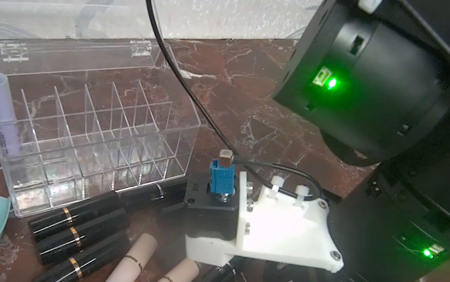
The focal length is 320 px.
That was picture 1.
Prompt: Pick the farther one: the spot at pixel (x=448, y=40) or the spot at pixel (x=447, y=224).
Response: The spot at pixel (x=447, y=224).

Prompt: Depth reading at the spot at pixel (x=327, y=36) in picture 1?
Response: Roughly 0.135 m.

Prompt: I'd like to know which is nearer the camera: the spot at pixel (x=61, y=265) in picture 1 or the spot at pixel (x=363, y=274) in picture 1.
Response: The spot at pixel (x=363, y=274) in picture 1.

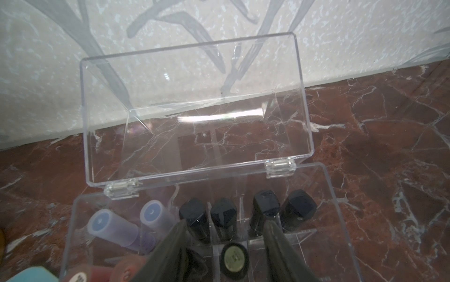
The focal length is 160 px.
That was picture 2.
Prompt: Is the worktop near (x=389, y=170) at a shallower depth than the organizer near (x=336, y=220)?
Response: No.

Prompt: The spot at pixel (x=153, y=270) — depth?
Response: Roughly 0.061 m.

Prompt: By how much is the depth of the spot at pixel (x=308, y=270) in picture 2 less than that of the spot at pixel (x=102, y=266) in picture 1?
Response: 0.184 m.

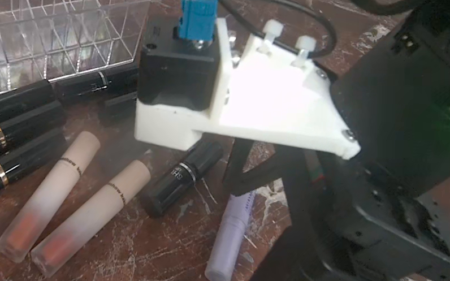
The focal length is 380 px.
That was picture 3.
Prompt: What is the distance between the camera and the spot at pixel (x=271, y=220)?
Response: Roughly 0.313 m.

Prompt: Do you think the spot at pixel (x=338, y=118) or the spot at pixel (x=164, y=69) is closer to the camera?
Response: The spot at pixel (x=164, y=69).

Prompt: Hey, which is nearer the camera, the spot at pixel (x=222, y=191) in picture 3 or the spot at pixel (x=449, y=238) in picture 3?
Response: The spot at pixel (x=449, y=238) in picture 3.

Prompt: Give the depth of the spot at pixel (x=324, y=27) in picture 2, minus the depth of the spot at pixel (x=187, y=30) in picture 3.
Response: 0.160 m.

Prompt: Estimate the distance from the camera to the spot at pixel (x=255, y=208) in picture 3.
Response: Roughly 0.312 m.

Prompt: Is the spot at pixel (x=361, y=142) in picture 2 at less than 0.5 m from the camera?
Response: Yes.

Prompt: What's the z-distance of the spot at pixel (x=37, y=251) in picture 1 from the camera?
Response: Roughly 0.228 m.

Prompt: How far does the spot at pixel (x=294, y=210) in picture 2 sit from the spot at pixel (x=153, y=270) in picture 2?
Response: Roughly 0.098 m.

